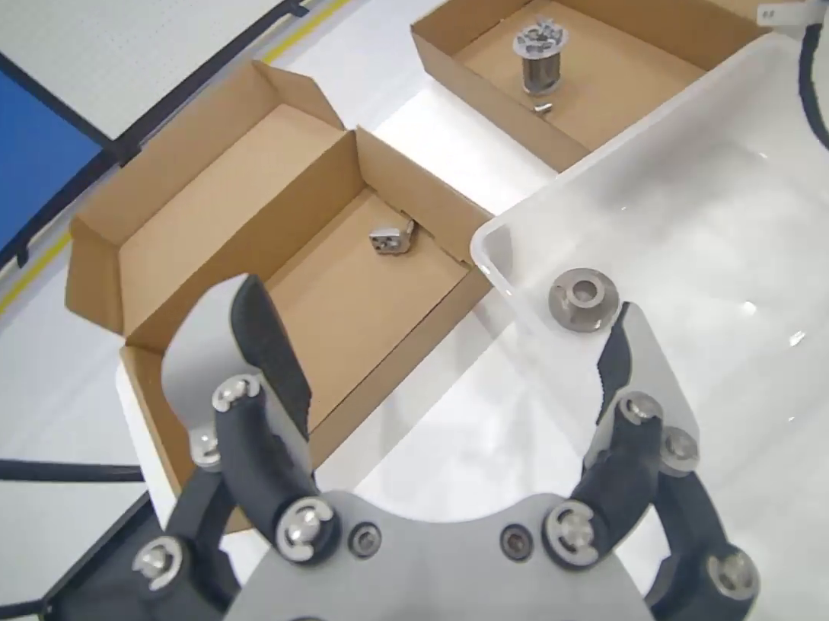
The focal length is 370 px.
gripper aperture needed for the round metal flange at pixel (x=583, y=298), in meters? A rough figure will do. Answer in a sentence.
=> The real-world width of the round metal flange at pixel (x=583, y=298) is close to 0.05 meters.
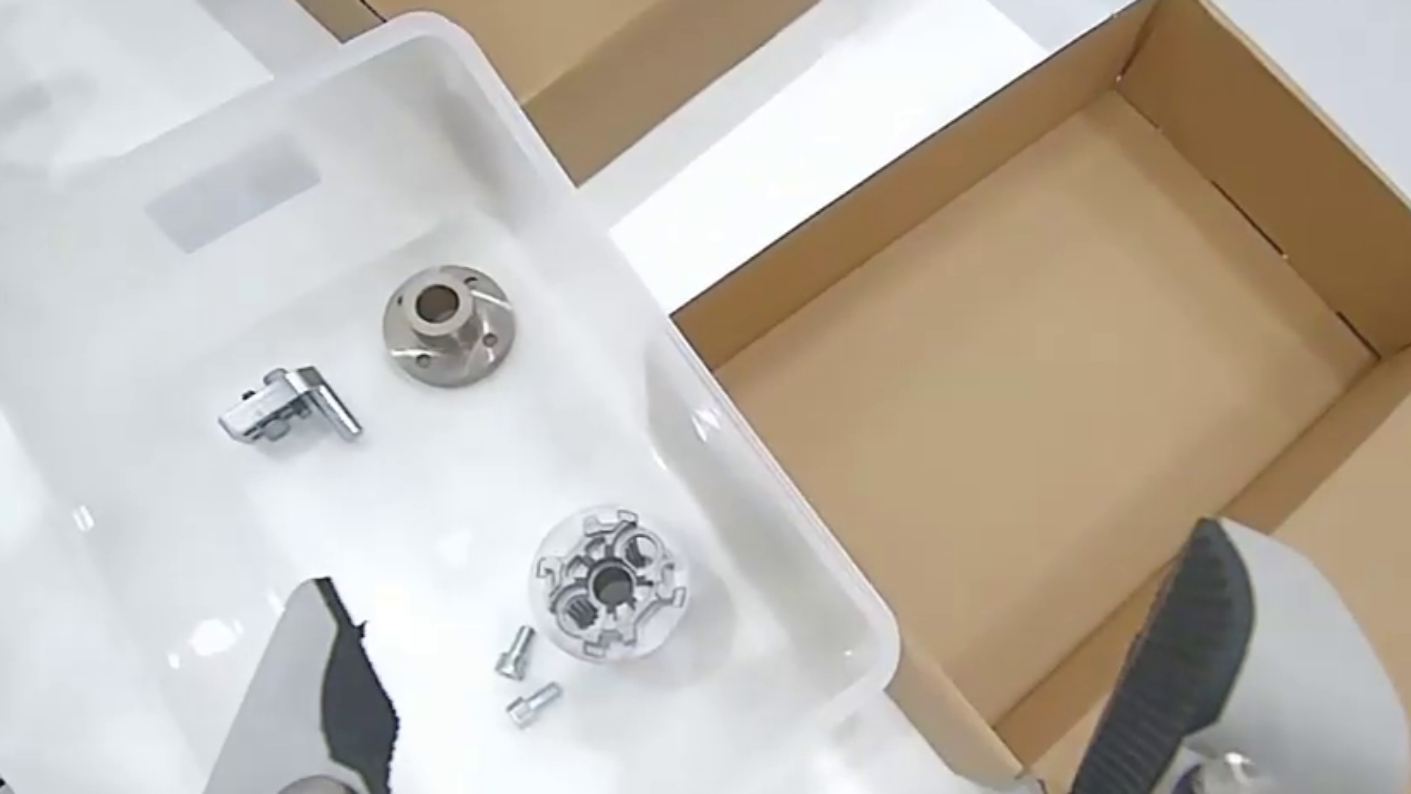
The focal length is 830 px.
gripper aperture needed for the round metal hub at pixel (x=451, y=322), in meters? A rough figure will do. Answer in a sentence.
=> The real-world width of the round metal hub at pixel (x=451, y=322) is close to 0.06 meters.
